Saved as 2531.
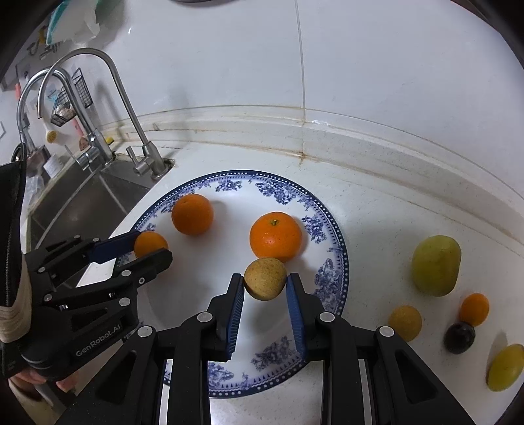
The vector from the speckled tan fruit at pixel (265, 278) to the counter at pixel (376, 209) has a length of 144 millimeters.
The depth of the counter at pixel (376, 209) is 186 millimeters.
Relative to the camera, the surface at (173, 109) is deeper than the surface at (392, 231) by 132 millimeters.
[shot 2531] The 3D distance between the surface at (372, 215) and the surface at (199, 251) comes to 171 millimeters.
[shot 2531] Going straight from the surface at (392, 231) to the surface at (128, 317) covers 217 millimeters.
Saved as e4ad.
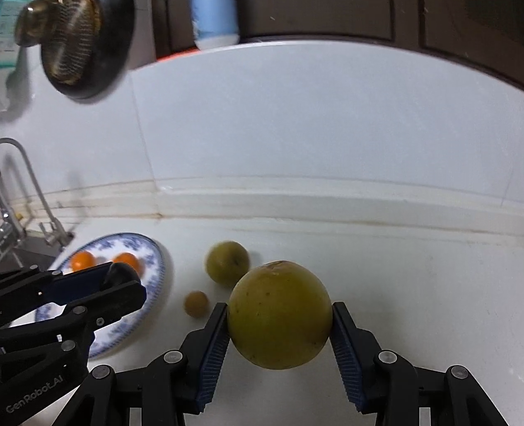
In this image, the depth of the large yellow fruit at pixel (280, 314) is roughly 90 millimeters.
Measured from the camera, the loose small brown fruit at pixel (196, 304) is 234 millimeters away.
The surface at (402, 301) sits 233 millimeters from the camera.
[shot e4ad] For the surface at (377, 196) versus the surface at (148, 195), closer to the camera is the surface at (377, 196).
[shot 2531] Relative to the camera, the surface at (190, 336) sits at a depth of 62 millimeters.
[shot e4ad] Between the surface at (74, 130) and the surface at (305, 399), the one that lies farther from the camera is the surface at (74, 130).
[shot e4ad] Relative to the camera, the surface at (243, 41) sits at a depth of 302 millimeters.
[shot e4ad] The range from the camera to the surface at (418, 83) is 242 millimeters.
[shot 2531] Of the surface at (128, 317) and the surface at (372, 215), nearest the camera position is the surface at (128, 317).
